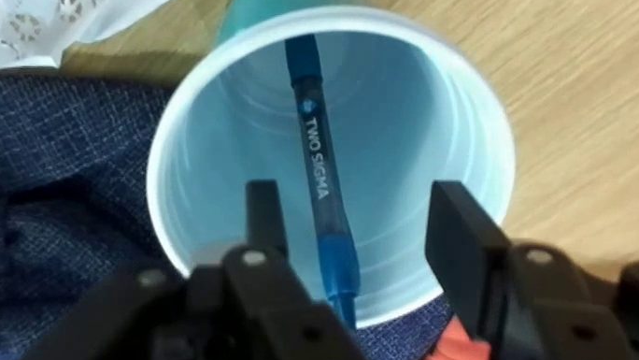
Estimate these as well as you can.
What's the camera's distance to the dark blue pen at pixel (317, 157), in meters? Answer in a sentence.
It's roughly 0.229 m from the lens.
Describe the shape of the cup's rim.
The cup's rim is round.
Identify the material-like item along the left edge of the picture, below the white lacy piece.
It is a piece of dark blue fabric.
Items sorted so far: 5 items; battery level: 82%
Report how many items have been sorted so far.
5 items
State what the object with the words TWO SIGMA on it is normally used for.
Writing
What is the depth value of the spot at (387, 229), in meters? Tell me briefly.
0.230 m from the camera.
